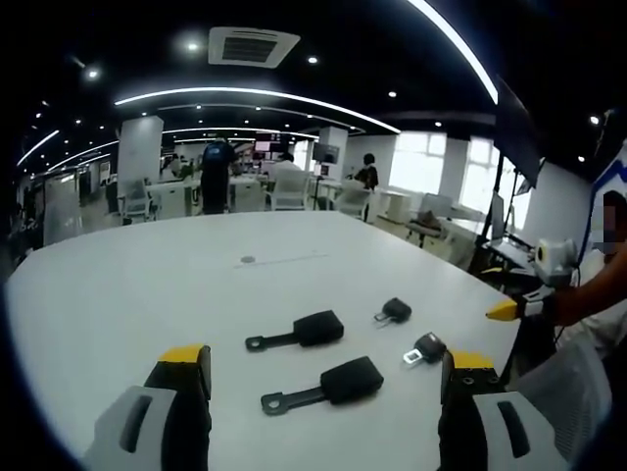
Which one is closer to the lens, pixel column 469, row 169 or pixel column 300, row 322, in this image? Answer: Pixel column 300, row 322 is the nearer one.
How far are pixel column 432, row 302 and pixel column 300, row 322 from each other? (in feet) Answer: It's about 1.1 ft.
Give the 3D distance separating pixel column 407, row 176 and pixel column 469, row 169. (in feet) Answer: 6.1 ft
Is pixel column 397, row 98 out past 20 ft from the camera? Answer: no
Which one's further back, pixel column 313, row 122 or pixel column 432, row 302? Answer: Looks like pixel column 313, row 122.
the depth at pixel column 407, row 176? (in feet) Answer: It's 16.8 ft away.
